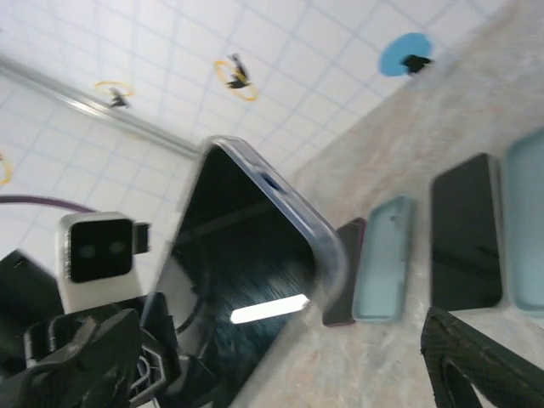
Seen from the camera, which direction should I sweep my arm to get from the maroon phone @ column 347, row 299 over to the black phone @ column 466, row 234: left or right?
Answer:
right
Which is horizontally closer to the right edge of the image, the black phone @ column 466, row 234 or the maroon phone @ column 347, row 299?
Answer:
the black phone
With the gripper at the image centre, which of its sides is more likely to bump the teal case @ column 382, row 259, left or right?
Answer:
right
